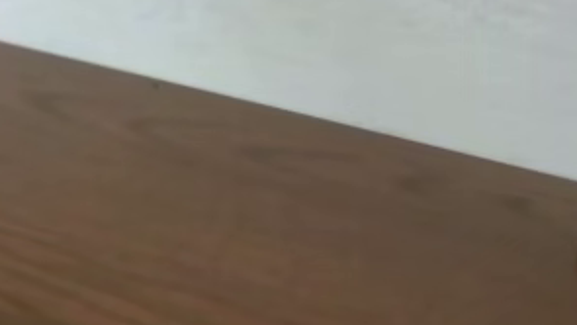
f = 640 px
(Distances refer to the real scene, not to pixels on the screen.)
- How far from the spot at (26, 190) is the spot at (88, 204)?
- approximately 4.4 centimeters
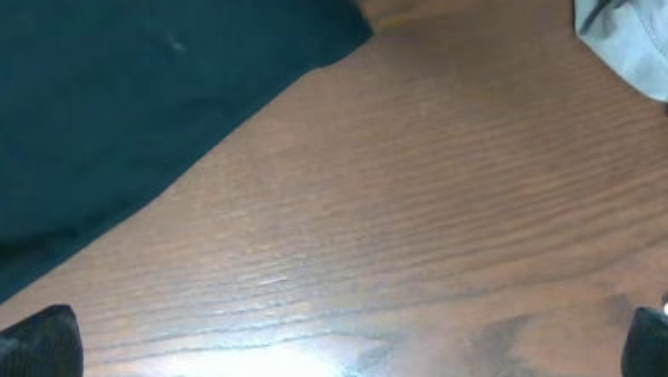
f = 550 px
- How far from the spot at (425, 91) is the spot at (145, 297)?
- approximately 19.9 centimeters
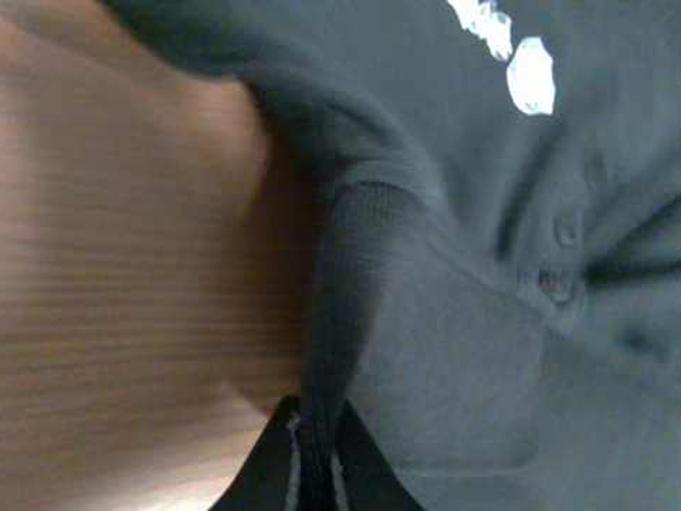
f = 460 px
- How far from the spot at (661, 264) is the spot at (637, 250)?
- approximately 1.7 centimeters
